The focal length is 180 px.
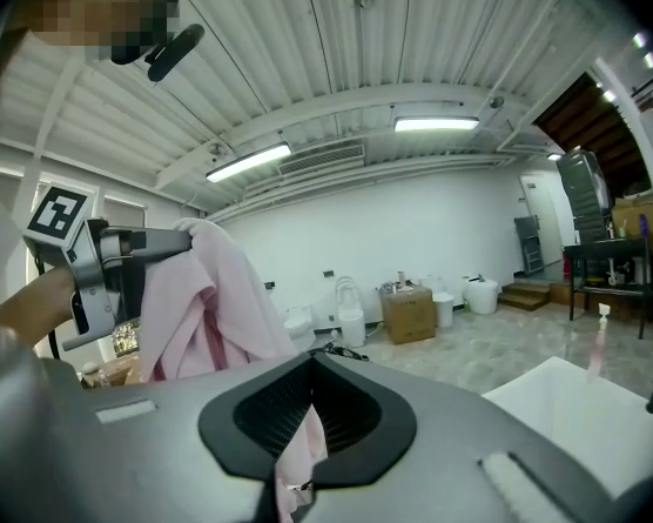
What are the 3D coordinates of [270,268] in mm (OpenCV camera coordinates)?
(-1022, 127, 3148)

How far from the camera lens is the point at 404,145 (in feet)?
8.182

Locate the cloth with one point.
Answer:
(203, 302)

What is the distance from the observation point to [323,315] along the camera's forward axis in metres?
3.002

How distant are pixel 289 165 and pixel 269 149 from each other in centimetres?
60.0

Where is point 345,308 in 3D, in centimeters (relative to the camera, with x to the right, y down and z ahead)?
(30.2, 72.1, 266.7)

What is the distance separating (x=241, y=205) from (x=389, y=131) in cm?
249.4

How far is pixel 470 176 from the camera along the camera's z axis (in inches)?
106.80

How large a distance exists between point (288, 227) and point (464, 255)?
3.175m

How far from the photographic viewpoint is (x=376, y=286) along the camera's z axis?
9.506 feet

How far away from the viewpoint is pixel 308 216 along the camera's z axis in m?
3.082

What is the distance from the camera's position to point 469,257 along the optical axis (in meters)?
2.684

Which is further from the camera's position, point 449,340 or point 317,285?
point 317,285

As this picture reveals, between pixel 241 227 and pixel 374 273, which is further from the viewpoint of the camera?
pixel 241 227

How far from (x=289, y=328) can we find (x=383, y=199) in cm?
255.4

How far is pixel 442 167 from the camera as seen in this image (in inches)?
103.14

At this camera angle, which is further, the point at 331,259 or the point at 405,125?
the point at 331,259

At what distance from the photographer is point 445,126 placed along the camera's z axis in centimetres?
158.0
